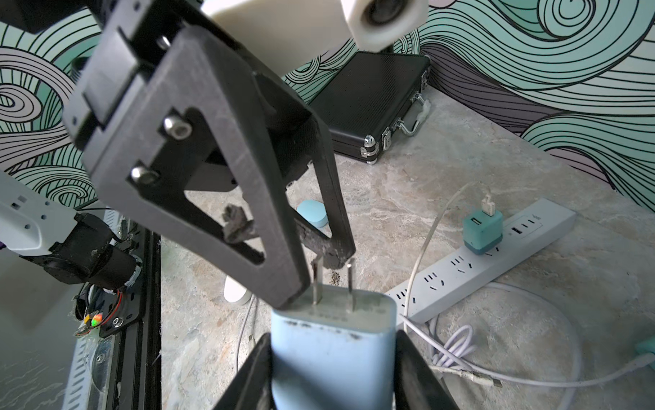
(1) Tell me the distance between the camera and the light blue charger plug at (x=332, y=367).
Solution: Looks like 8 centimeters.
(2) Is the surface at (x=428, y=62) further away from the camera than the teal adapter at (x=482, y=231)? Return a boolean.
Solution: True
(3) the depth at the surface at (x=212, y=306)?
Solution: It's 40 centimeters away.
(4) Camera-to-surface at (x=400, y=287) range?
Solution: The depth is 32 centimeters.
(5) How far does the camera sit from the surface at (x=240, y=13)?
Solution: 10 centimeters from the camera.
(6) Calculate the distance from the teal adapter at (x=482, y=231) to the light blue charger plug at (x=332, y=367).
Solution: Close to 29 centimeters.
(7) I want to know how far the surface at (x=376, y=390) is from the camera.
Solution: Depth: 7 centimeters.
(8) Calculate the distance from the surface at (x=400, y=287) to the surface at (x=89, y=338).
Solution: Roughly 52 centimeters in a straight line.
